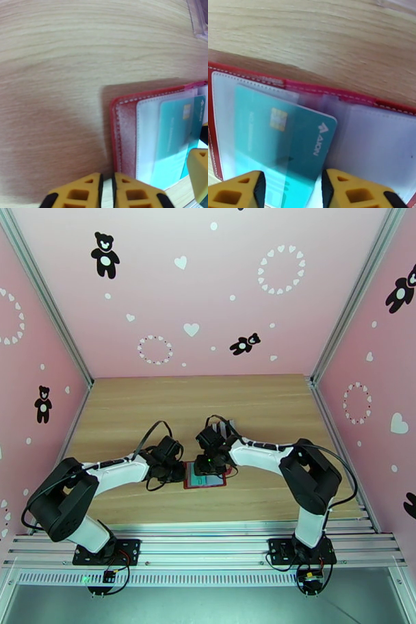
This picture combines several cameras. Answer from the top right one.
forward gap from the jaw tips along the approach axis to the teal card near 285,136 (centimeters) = 1.2
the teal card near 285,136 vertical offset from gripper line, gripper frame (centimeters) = 2.0 up
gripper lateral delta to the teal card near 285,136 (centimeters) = 0.5 left
